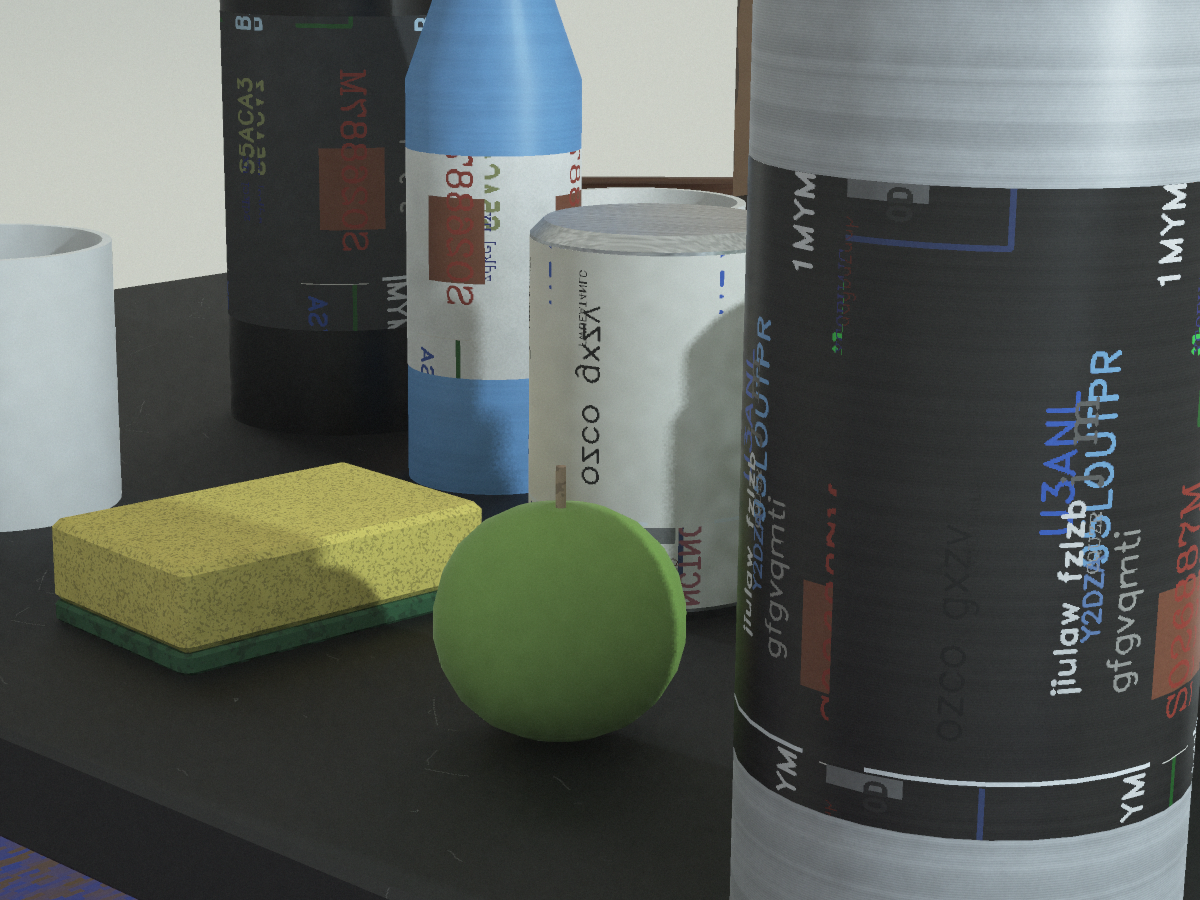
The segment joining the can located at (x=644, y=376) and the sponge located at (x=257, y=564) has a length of 11.6 cm.
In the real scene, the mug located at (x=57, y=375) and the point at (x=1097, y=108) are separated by 44.0 cm, point to point.
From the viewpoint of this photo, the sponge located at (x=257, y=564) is 61.5 cm away.
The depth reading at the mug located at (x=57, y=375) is 73.8 cm.
